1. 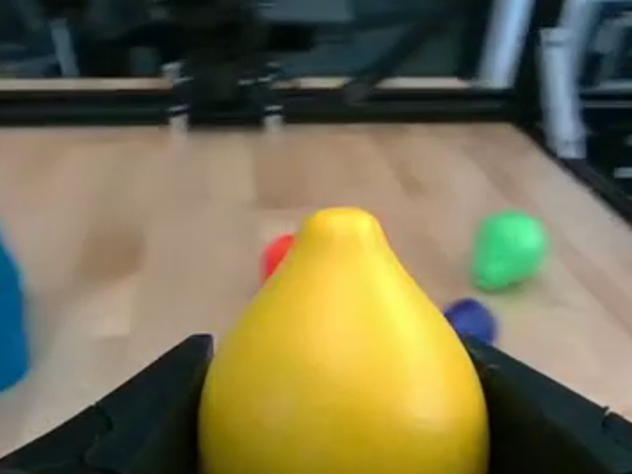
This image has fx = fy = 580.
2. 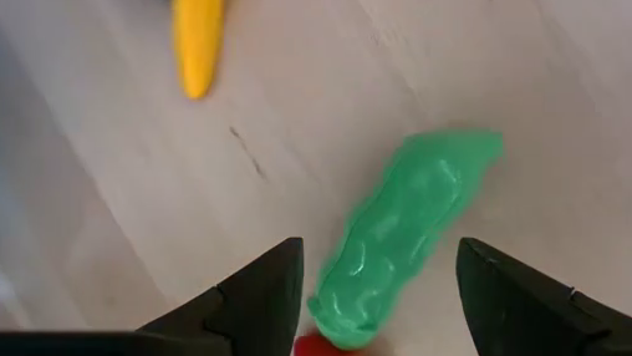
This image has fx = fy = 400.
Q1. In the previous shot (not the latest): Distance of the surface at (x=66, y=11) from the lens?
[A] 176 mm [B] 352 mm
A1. [B] 352 mm

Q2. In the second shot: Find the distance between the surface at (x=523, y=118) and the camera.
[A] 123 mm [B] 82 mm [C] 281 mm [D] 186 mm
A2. [A] 123 mm

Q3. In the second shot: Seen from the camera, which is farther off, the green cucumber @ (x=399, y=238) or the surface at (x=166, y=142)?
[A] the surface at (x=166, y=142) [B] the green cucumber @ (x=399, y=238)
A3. [A] the surface at (x=166, y=142)

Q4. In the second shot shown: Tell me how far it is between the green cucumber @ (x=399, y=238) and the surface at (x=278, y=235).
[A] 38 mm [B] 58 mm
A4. [B] 58 mm

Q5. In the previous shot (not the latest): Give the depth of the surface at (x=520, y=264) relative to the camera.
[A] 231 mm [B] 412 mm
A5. [B] 412 mm

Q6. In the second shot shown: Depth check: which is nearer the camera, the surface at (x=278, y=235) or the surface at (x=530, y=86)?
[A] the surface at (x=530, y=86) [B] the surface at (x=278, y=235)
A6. [A] the surface at (x=530, y=86)

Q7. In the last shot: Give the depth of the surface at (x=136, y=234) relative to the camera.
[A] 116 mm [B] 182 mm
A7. [B] 182 mm

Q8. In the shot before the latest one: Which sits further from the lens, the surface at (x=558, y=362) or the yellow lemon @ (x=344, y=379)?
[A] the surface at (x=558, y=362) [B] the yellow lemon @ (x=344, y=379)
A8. [A] the surface at (x=558, y=362)

